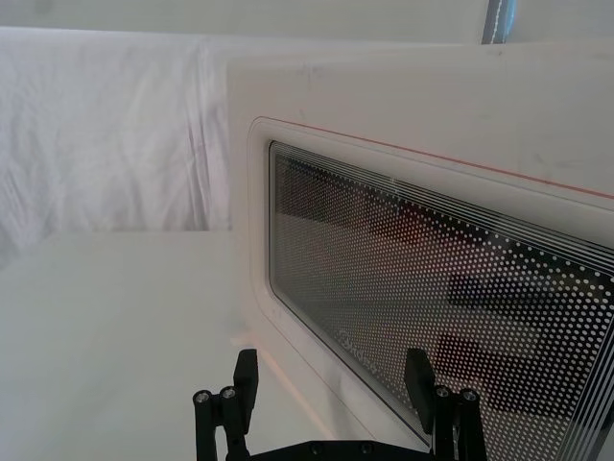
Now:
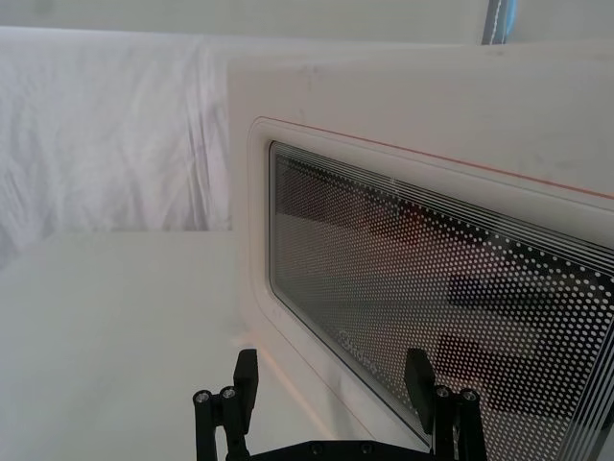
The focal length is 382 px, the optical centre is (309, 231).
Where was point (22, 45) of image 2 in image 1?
[22, 45]
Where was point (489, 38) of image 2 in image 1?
[490, 38]
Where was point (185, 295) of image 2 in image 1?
[185, 295]
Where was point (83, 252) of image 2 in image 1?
[84, 252]
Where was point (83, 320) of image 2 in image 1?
[84, 320]
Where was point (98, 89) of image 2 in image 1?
[98, 89]
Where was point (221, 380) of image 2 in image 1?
[220, 380]
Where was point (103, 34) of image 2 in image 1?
[102, 33]
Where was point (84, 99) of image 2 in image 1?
[84, 99]
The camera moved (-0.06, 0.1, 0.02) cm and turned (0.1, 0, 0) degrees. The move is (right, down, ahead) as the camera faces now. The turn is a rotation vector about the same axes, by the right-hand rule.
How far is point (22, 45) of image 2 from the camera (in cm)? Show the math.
In image 1: (22, 45)
Lens distortion: small
Corrected for the turn = (22, 45) rotated by (-0.1, 0, 0) degrees = (22, 46)
Shift in y = 46 − 45 = 1 px, too small to triangulate
Estimated depth ≈ 57.2 cm
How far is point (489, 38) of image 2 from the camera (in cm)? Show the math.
In image 1: (490, 38)
Lens distortion: small
Corrected for the turn = (490, 38) rotated by (-0.1, 0, 0) degrees = (490, 39)
Shift in x = 490 − 489 = 1 px, too small to triangulate
Estimated depth ≈ 85.4 cm
